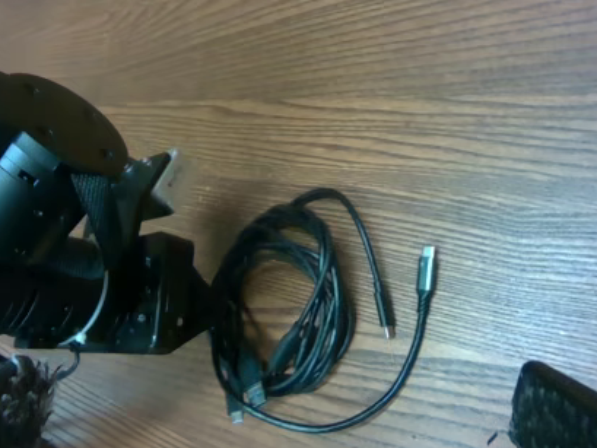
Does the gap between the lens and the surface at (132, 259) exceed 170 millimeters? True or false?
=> True.
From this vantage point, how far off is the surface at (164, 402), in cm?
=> 39.0 centimeters.
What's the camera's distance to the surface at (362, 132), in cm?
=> 35.5 centimeters.
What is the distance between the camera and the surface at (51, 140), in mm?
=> 173 millimeters.
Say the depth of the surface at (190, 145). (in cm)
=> 44.3 centimeters.
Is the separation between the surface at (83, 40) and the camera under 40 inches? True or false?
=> True.
